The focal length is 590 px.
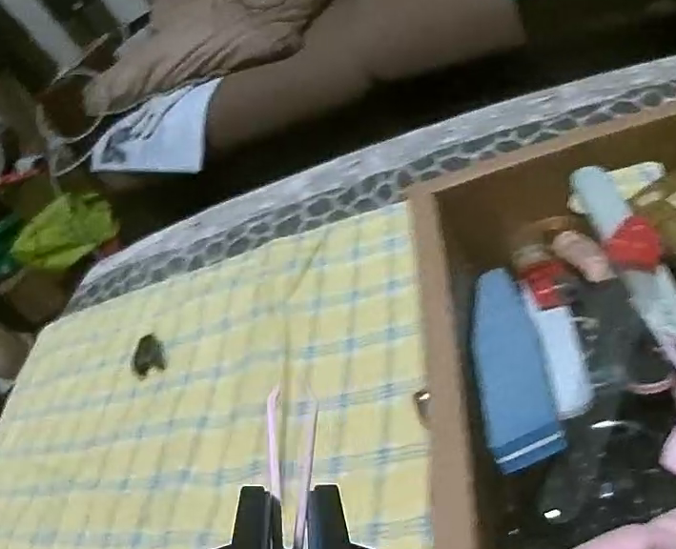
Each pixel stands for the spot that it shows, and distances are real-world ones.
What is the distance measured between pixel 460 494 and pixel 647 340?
3.84 inches

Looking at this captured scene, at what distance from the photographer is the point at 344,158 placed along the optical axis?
60.1 centimetres

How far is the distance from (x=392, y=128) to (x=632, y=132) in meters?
0.79

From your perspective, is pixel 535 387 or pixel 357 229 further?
pixel 357 229

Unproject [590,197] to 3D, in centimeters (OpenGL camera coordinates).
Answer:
(12.8, 4.1, -27.8)

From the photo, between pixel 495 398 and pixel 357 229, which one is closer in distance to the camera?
pixel 495 398

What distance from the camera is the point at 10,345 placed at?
1205 millimetres

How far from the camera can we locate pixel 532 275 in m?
0.30

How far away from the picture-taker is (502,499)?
191 millimetres

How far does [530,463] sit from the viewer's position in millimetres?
173

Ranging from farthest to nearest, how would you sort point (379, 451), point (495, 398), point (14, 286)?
point (14, 286)
point (379, 451)
point (495, 398)

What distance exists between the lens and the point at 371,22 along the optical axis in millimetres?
996

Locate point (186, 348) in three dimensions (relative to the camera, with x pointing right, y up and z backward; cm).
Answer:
(-12.5, -6.0, -47.2)

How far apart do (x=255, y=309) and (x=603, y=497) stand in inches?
12.92

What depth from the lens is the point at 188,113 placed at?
3.511 feet

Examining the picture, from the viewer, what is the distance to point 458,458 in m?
0.19

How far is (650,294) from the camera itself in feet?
0.76

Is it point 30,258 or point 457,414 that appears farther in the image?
point 30,258

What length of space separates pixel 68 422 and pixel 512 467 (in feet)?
1.39

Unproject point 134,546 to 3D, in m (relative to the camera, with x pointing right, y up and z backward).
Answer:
(-0.129, -0.173, -0.331)

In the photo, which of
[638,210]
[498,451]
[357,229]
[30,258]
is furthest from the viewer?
[30,258]

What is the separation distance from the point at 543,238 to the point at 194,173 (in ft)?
2.96

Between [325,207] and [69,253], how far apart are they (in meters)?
1.04
